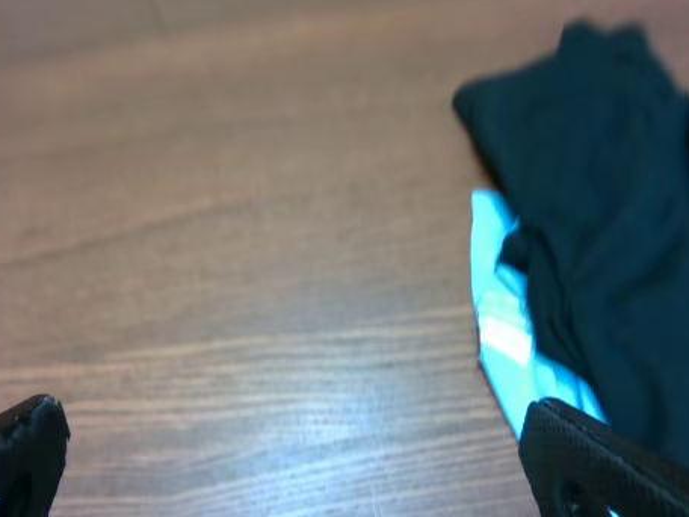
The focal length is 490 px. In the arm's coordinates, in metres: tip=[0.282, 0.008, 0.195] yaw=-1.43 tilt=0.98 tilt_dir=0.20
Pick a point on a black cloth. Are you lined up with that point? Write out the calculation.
Black cloth: at (645, 244)
Spot straight below the gripper: (326, 500)
Error right in the image ≈ 0.198 m
Error up in the image ≈ 0.134 m
Image right, in the arm's axes = (cos(yaw), sin(yaw)) = (cos(-1.43), sin(-1.43)) = (0.140, -0.990)
Image up, in the arm's axes = (-sin(yaw), cos(yaw)) = (0.990, 0.140)
Move = error right · image right + error up · image up = 0.198 · (0.140, -0.990) + 0.134 · (0.990, 0.140) = (0.160, -0.177) m
Goal = tip + move = (0.282, 0.008) + (0.160, -0.177) = (0.442, -0.169) m
Distance to move = √(0.160² + (-0.177)²) = 0.239 m
Lined up (within 0.02 m)? 0.239 ≥ 0.02, so no
